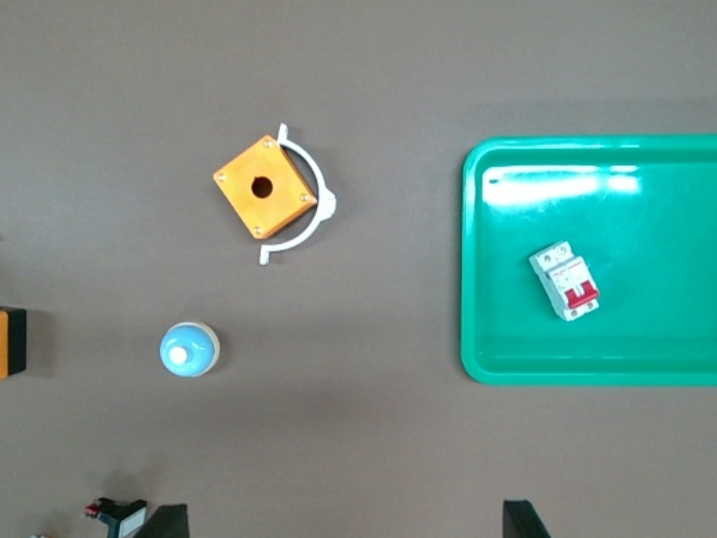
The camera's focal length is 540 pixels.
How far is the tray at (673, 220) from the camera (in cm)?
57.3
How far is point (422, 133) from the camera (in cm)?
57.8
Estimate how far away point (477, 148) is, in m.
0.554
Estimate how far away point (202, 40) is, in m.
0.575
